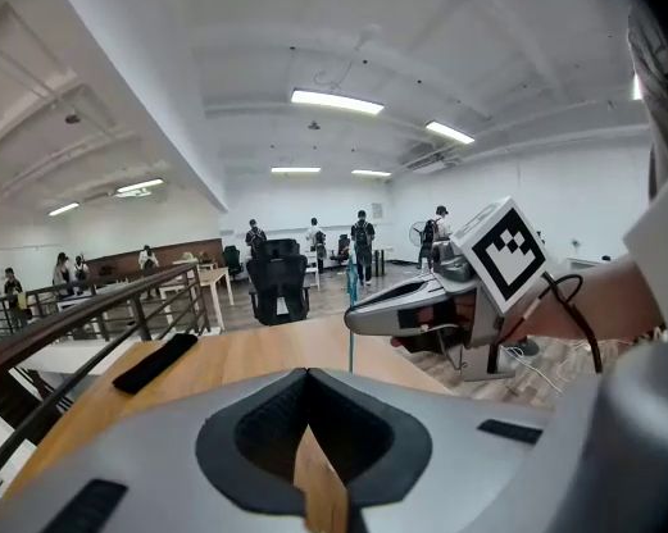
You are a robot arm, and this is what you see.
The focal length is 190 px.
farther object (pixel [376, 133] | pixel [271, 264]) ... pixel [376, 133]
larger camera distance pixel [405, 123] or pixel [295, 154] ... pixel [295, 154]
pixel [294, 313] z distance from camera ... 5.6 ft
